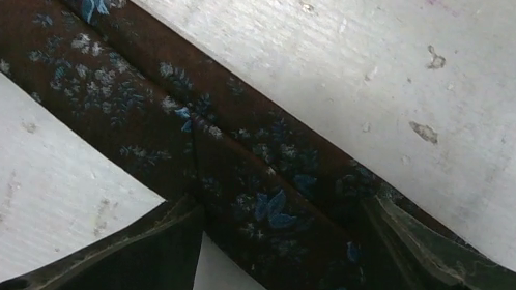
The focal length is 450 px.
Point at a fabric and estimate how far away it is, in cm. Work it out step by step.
Location: (187, 127)
Edge pixels: (102, 152), (188, 42)
Size in pixels = sqrt((188 - 102)**2 + (152 - 42)**2) = 140 px
Real size ~ 4.7 cm
Depth = focal length * real size / size in pixels = 450 * 4.7 / 140 = 15.1 cm
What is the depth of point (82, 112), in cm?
14.7
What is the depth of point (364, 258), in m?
0.145
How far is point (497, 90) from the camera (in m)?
0.148
